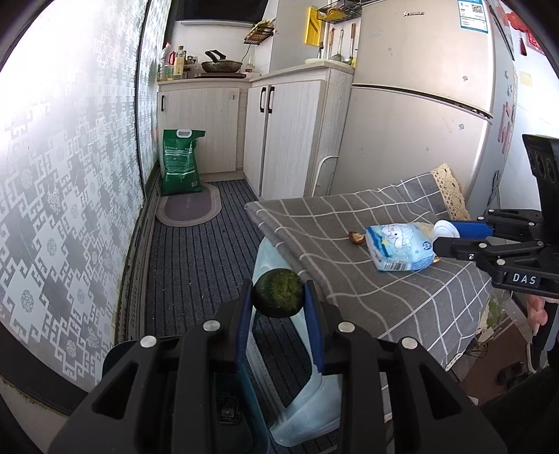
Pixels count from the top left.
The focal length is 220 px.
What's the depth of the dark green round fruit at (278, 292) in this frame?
Maybe 10.9 centimetres.
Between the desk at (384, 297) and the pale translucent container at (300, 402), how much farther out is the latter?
It's 6.6 centimetres farther away.
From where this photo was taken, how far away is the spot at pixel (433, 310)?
Somewhere near 14.2 centimetres.
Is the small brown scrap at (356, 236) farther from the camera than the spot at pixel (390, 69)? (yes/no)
no
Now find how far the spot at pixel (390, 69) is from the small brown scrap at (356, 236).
About 43.8 centimetres.
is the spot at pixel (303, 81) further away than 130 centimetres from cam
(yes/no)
no
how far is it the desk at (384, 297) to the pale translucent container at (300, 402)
Just about 19.5 centimetres.
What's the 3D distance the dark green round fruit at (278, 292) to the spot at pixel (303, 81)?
Somewhere around 71.9 centimetres.
